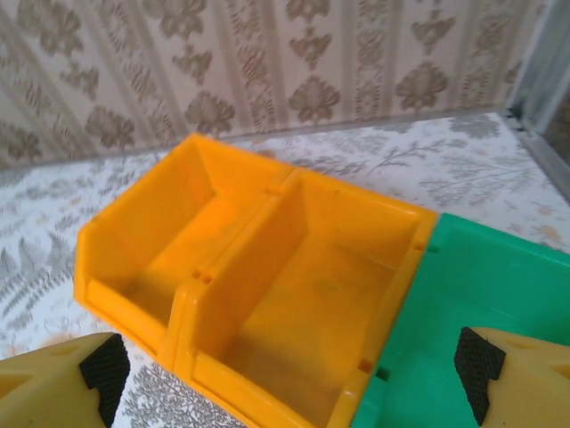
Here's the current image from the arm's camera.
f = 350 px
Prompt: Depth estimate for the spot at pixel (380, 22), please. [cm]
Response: Approximately 39.0 cm.

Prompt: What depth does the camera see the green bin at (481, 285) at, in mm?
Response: Approximately 261 mm.

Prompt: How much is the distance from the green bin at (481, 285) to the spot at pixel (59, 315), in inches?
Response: Approximately 14.4 in.

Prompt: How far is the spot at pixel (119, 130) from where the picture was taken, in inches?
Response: Approximately 18.8 in.

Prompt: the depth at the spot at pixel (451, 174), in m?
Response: Approximately 0.378 m.

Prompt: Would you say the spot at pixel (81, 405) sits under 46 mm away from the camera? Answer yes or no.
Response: No.

